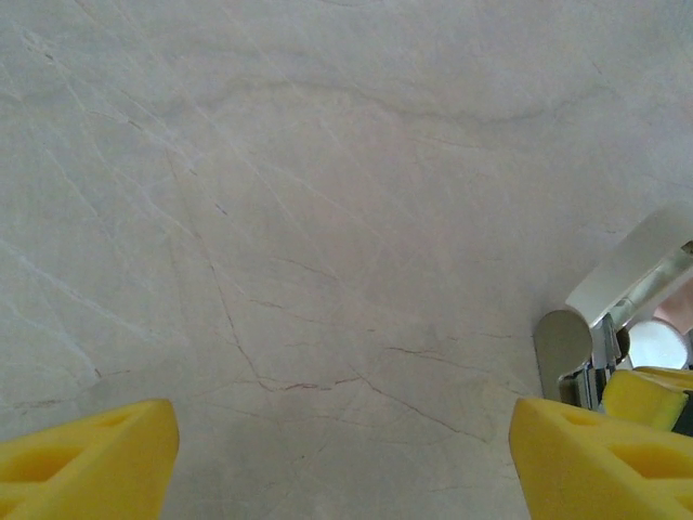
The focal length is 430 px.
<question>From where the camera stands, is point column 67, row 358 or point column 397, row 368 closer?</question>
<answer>point column 67, row 358</answer>
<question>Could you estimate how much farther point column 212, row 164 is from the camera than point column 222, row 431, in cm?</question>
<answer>2.0 cm</answer>
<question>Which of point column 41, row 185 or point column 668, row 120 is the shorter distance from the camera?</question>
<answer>point column 41, row 185</answer>
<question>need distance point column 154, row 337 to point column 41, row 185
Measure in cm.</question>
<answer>5.6 cm</answer>
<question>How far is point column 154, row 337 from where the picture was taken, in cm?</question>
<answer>12.7 cm</answer>
